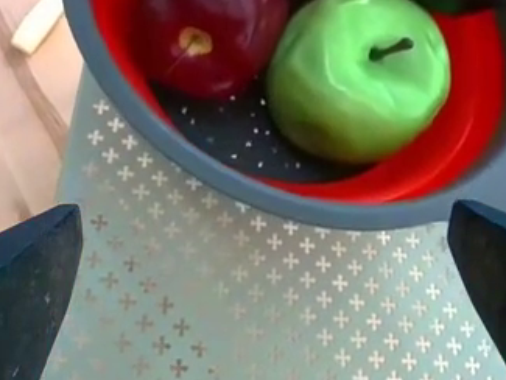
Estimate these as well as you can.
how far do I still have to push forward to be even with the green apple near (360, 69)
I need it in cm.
10.2 cm.
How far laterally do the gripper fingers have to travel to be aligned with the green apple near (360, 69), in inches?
1.6 in right.
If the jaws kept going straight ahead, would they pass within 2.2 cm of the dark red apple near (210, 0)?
Nope.
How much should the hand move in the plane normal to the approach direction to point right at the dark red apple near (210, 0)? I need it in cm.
1.8 cm left; 3.9 cm up.
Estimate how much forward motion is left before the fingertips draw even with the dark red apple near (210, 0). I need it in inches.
4.0 in.
